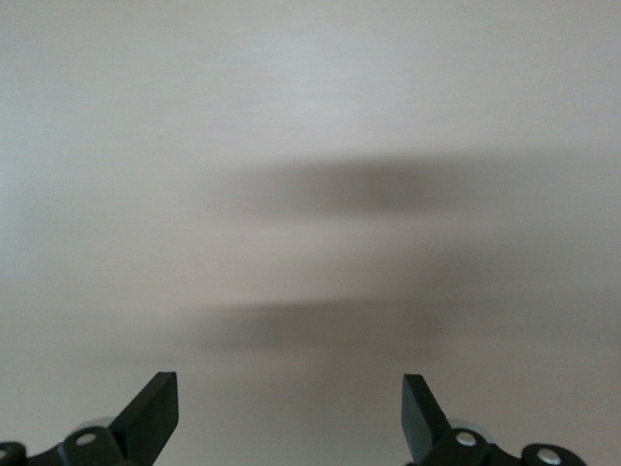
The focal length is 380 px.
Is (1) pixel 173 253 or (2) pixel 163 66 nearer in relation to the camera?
(2) pixel 163 66

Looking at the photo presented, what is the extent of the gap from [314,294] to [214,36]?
5.85 inches

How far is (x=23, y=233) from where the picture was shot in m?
0.238

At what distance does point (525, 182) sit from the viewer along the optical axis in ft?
0.640

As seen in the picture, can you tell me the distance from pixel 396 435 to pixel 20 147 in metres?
0.290

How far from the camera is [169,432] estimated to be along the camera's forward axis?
14.2 centimetres

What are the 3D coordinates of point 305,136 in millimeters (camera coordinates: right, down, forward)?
(-3, -51, 203)

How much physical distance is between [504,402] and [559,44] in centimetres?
19.9

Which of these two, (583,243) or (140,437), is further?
(583,243)

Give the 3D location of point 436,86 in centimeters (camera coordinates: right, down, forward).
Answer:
(6.3, -7.3, 18.9)

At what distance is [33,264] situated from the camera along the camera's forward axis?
24.3 centimetres

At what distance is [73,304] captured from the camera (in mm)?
248

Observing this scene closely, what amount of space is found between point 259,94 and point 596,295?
213 millimetres

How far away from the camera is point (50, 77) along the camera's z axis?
0.692ft

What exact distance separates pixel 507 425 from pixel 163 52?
29.4 centimetres

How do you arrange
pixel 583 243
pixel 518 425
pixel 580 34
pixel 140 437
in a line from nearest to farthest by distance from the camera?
pixel 140 437 → pixel 580 34 → pixel 583 243 → pixel 518 425

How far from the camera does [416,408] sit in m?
0.124

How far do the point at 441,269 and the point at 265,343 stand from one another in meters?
0.115

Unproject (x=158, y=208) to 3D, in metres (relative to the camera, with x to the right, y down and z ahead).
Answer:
(-0.088, -0.014, 0.223)

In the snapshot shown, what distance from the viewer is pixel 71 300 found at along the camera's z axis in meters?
0.247

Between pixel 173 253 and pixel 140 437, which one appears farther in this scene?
pixel 173 253

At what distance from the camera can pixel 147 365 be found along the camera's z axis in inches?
9.94

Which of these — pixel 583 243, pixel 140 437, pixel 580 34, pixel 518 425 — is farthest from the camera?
pixel 518 425
